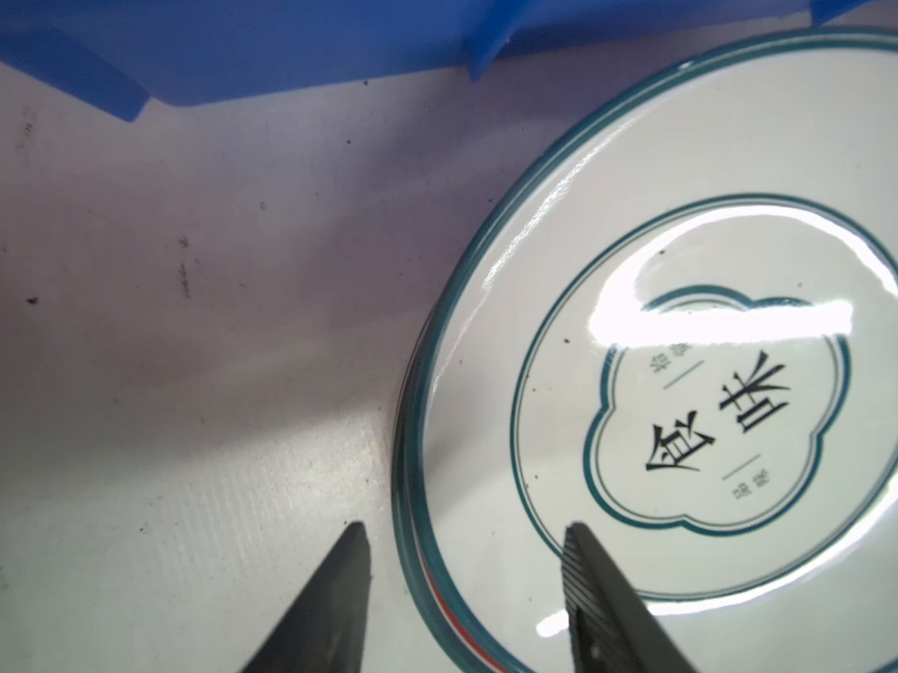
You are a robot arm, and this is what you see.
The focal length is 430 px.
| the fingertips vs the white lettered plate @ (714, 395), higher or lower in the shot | lower |
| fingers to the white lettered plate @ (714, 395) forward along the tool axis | 4.6 centimetres |
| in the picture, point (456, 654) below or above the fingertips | below |
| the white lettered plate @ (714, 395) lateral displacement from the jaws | 7.8 centimetres to the right |
